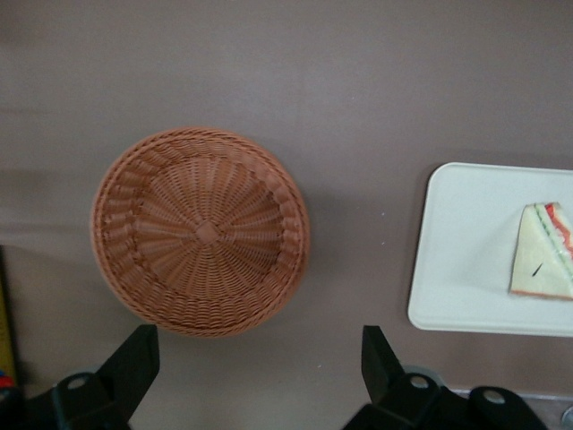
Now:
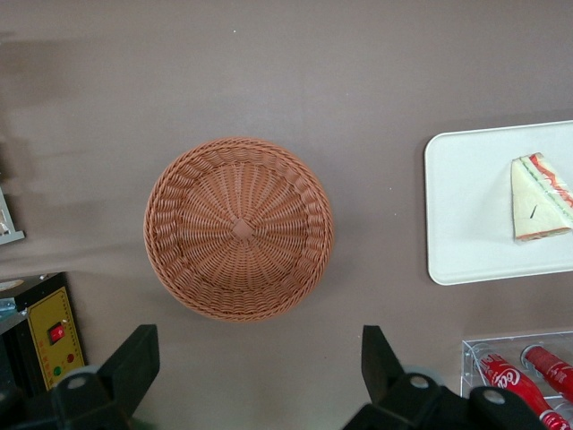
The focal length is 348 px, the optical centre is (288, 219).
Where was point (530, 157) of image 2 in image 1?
[546, 205]
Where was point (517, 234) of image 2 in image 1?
[514, 287]
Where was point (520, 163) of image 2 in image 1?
[534, 211]
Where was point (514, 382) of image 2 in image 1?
out of view
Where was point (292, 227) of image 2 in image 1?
[264, 240]
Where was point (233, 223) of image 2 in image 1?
[197, 224]
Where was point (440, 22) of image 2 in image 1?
[476, 32]
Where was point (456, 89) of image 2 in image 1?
[479, 113]
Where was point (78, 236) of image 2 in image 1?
[19, 208]
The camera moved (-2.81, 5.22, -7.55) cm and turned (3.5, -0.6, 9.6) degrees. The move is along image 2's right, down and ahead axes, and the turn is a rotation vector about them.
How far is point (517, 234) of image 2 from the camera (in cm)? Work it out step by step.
In image 1: (514, 287)
Lens distortion: small
With the camera's turn undone = (514, 287) rotated by (-3.5, 0.6, -9.6) degrees = (532, 270)
Shift in y = 270 − 234 = 36 px
Pixels from centre = 270 − 219 = 51 px
Depth = (focal length × move down − pixels from centre × move ahead) / shift = (348 × 5.22 − 51 × (-7.55)) / 36 = (1816.56 − (-385.05)) / 36 = 2201.61 / 36 = 61.2 cm
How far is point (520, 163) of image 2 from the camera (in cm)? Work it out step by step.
In image 1: (534, 211)
Lens distortion: small
With the camera's turn undone = (534, 211) rotated by (-3.5, 0.6, -9.6) degrees = (536, 191)
Shift in y = 191 − 163 = 28 px
Pixels from centre = 191 − 219 = -28 px
Depth = (focal length × move down − pixels from centre × move ahead) / shift = (348 × 5.22 − (-28) × (-7.55)) / 28 = (1816.56 − 211.4) / 28 = 1605.16 / 28 = 57.3 cm
